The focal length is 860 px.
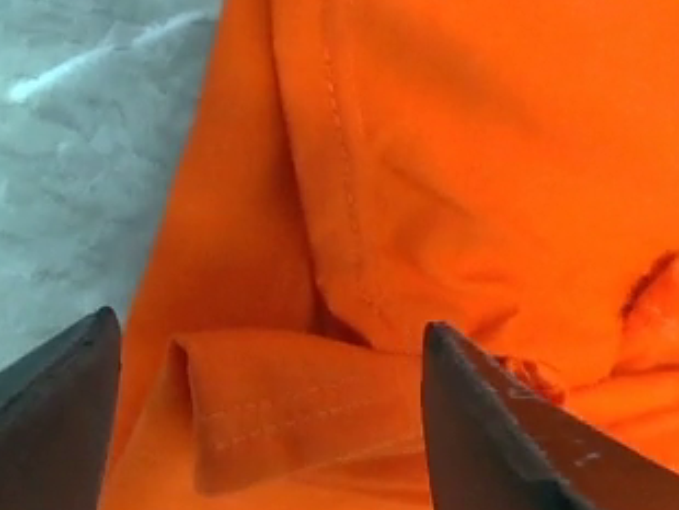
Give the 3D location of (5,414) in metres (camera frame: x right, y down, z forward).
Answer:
(-0.038, 0.018, 0.097)

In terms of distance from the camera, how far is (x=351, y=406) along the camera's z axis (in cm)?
19.5

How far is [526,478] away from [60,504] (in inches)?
2.52

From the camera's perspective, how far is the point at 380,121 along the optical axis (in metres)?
0.20

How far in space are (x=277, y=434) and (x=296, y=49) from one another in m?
0.08

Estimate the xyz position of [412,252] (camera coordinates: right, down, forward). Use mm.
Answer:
(18, -1, 214)

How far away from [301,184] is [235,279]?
29 millimetres

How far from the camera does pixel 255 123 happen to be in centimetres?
19.6

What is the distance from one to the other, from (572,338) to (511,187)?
0.152 feet

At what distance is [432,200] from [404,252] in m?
0.01

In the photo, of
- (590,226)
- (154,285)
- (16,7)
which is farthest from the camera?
(590,226)

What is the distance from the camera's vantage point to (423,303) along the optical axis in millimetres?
218

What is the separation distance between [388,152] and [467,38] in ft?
0.10

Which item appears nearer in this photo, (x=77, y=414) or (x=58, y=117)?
(x=77, y=414)

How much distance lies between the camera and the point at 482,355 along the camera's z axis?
5.11 inches

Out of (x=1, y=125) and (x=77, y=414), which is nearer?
(x=77, y=414)

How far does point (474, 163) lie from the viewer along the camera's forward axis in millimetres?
213

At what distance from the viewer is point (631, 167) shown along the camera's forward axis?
226 millimetres

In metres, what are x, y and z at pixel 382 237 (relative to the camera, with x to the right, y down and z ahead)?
(0.010, -0.004, 0.210)

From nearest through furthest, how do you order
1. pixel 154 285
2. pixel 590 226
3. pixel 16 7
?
1. pixel 16 7
2. pixel 154 285
3. pixel 590 226

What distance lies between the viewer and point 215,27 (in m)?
0.19

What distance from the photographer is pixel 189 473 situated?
0.21 m
